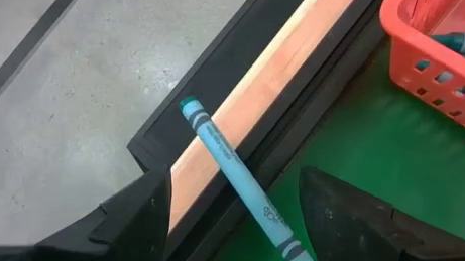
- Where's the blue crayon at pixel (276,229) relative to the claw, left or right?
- Pretty sure it's right.
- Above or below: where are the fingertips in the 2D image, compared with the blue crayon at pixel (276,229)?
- In the 2D image, the fingertips are above the blue crayon at pixel (276,229).
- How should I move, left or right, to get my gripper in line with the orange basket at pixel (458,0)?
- Right, that's it.
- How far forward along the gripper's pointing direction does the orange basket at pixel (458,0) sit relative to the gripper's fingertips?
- The orange basket at pixel (458,0): 51 millimetres.
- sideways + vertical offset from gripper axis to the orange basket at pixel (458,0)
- Move 97 millimetres to the right and 57 millimetres up.
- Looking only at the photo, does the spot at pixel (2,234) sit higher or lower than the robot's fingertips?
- The spot at pixel (2,234) is lower in the photo.
